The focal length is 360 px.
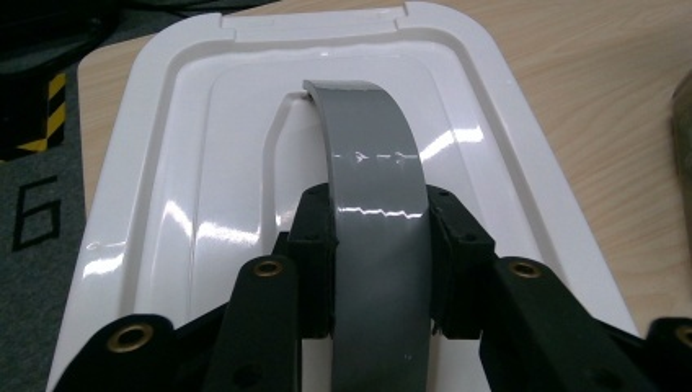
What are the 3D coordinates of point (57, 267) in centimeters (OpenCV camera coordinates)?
(-75.1, 18.4, 91.5)

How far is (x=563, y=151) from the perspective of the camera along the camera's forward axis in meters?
0.25

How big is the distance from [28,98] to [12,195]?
15.66 inches

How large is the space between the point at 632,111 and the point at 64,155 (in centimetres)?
136.8

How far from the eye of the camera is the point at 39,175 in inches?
41.50

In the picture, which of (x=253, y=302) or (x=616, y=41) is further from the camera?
(x=616, y=41)

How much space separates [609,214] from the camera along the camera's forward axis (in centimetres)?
22.3

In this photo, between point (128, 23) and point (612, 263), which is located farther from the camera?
point (128, 23)

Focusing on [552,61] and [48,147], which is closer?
[552,61]

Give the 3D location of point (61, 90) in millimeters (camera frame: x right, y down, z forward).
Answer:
(-998, -370, 1230)

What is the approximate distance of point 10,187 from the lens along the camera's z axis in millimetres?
1036

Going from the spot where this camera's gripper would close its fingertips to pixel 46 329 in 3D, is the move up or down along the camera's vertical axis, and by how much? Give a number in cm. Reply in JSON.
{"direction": "down", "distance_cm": 31.0}

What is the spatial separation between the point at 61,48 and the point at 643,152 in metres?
1.75

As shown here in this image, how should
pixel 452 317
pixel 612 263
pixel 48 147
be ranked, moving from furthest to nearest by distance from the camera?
pixel 48 147 → pixel 612 263 → pixel 452 317

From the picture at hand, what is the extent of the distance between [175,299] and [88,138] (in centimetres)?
19.6

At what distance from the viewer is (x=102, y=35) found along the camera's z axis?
1329mm

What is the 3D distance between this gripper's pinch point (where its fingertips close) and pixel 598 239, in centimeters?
17.8

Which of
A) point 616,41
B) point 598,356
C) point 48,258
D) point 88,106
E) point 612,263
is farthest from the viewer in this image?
point 48,258

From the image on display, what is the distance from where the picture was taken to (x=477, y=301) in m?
0.07

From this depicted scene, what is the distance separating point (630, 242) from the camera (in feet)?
0.70

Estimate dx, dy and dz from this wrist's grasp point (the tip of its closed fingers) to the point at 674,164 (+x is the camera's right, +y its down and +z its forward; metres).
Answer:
(0.217, -0.030, 0.129)

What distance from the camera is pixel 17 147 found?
3.609ft

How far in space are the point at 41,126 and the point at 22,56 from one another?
0.40 meters

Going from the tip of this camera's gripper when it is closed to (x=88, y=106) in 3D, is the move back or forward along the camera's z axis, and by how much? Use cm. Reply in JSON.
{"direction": "forward", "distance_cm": 16.4}

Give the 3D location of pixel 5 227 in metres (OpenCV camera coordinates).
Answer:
(-0.941, 0.087, 0.973)

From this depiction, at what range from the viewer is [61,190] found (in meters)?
1.03
